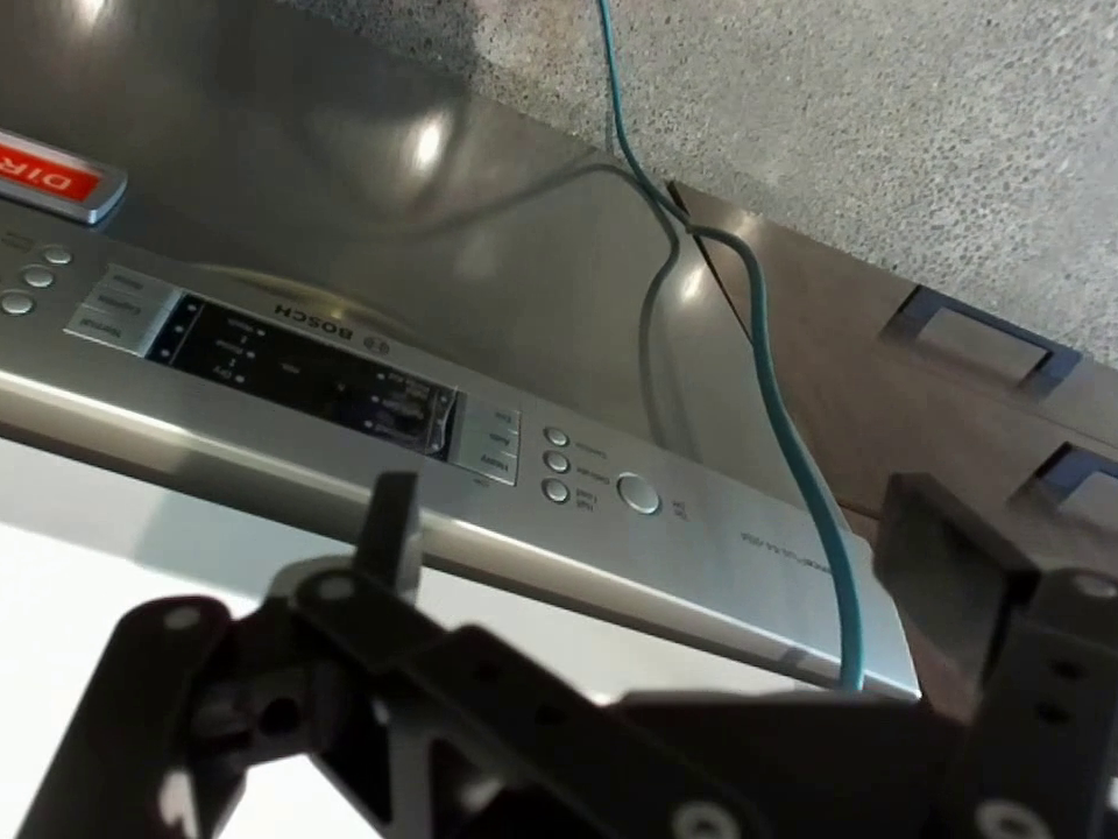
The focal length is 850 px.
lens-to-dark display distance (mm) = 340
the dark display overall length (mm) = 116
